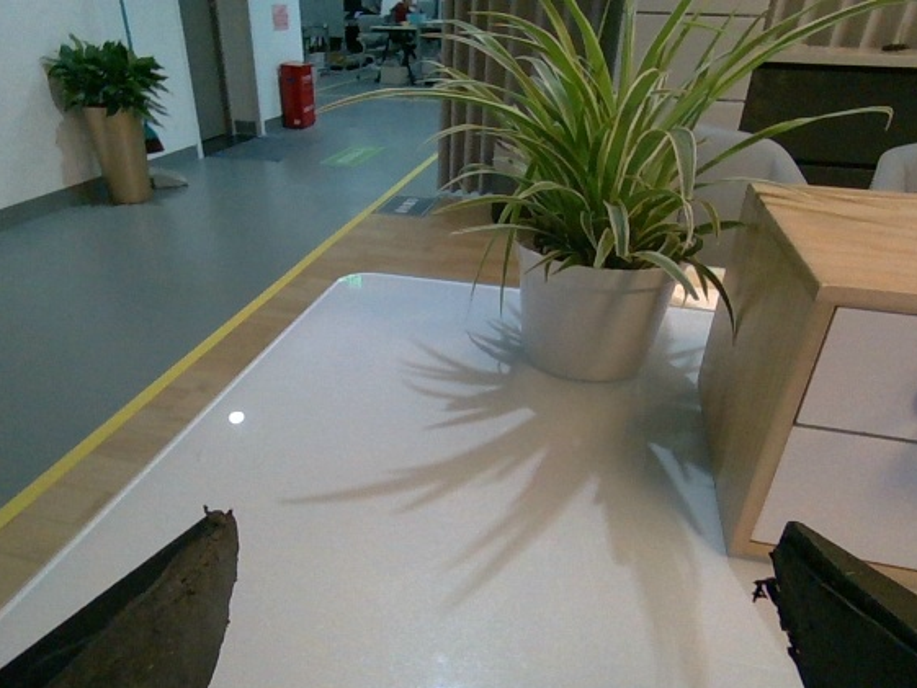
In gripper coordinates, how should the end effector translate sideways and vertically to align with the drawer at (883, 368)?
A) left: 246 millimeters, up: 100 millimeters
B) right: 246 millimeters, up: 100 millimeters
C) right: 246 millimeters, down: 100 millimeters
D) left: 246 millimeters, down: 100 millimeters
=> C
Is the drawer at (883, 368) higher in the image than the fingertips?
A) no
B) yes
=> B
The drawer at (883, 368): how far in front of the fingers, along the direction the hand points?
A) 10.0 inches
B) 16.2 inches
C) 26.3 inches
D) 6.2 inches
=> A
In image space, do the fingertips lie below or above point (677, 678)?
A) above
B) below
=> A
